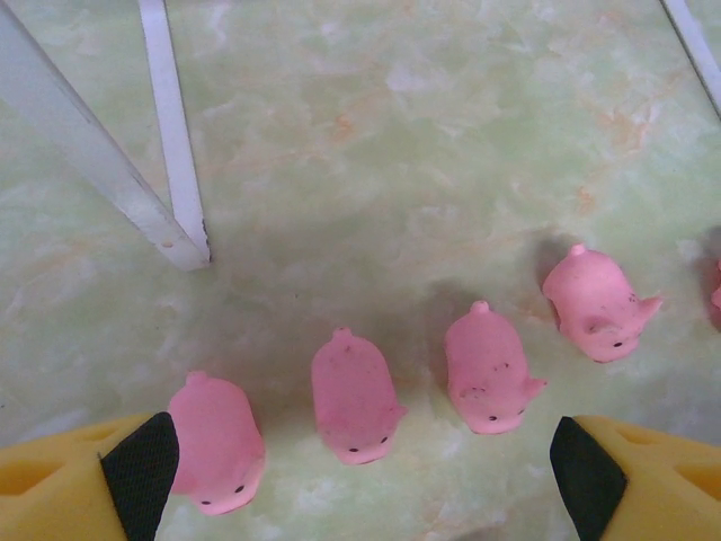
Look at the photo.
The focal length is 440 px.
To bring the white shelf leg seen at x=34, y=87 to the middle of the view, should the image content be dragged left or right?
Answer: right
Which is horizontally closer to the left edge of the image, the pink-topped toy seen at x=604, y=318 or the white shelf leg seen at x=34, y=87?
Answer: the white shelf leg
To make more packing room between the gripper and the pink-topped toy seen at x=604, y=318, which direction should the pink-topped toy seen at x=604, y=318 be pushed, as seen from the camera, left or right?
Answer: right
